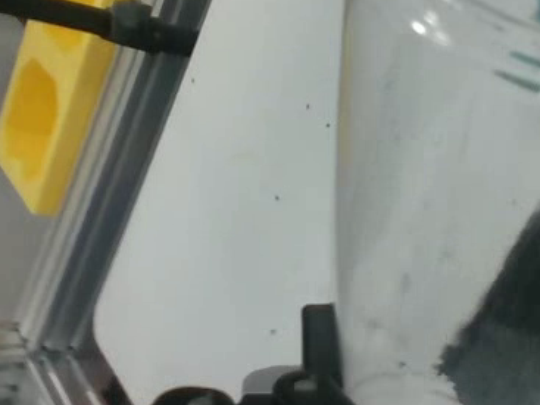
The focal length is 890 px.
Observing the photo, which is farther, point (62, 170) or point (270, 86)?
point (62, 170)

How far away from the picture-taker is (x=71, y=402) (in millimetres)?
927

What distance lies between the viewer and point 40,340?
965 mm

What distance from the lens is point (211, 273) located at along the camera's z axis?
0.654 meters

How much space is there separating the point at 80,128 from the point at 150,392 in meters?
0.314

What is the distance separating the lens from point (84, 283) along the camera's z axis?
940 mm

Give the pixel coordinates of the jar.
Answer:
[527, 189]

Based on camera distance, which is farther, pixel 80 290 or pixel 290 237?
pixel 80 290

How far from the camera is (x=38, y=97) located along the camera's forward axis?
0.975m

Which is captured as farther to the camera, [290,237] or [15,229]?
[15,229]

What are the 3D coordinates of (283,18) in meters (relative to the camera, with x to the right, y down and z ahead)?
(0.009, -0.127, 0.611)

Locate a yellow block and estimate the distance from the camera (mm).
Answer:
[69, 55], 899 mm

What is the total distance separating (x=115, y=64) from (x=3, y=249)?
0.458 meters

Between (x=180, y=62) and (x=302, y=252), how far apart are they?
336mm

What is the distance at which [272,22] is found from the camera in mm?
620

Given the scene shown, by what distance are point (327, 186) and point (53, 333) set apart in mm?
507

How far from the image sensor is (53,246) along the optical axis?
93.3cm

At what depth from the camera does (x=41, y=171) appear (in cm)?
92.2

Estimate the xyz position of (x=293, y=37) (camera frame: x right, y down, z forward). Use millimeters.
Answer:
(16, -112, 601)
